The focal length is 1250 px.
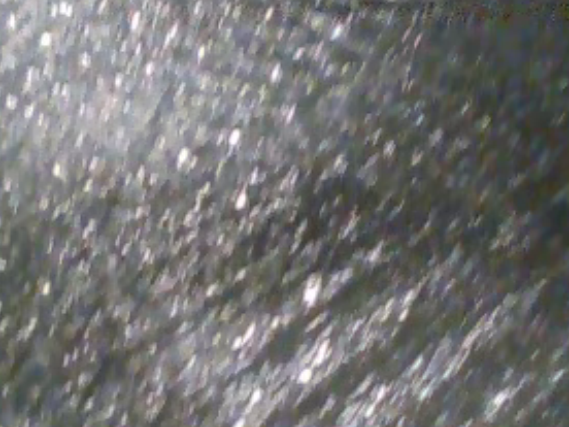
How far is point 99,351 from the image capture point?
29.7 centimetres

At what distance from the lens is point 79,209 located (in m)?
0.301

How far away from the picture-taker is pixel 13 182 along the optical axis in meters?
0.300

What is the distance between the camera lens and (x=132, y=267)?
301 mm

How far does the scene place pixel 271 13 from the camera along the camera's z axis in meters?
0.312

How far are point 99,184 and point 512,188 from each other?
102 millimetres

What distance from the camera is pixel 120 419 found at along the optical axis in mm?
296

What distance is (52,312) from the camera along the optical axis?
0.297 metres

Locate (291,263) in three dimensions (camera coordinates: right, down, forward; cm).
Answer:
(0.2, 1.2, 30.6)

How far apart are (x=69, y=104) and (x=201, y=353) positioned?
0.221 feet

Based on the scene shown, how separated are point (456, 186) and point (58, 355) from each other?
4.16 inches

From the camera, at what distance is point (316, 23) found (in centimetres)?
31.4

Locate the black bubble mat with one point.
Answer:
(227, 143)

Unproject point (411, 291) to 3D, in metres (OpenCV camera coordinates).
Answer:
(0.031, 0.019, 0.308)

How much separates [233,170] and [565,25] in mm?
92
